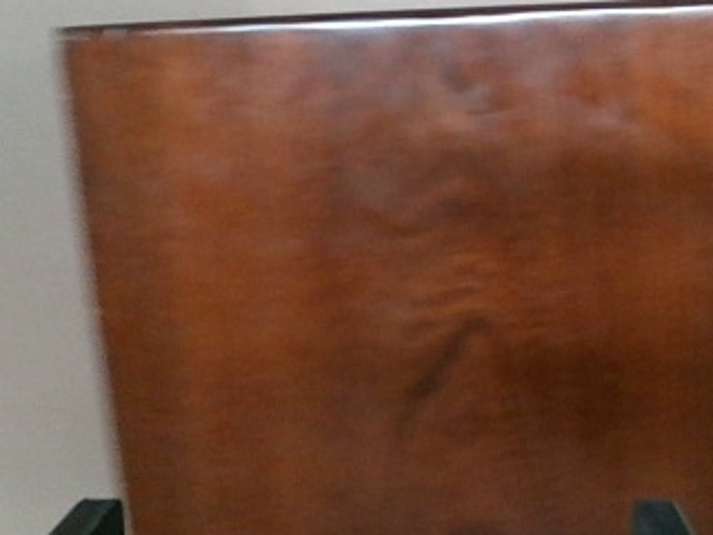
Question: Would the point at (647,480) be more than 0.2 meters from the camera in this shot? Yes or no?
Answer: yes

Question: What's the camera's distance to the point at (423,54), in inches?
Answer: 11.8

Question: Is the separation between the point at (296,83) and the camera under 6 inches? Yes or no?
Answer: no

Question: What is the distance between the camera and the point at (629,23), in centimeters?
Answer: 28.1

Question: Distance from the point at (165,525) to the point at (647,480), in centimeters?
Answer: 20.3

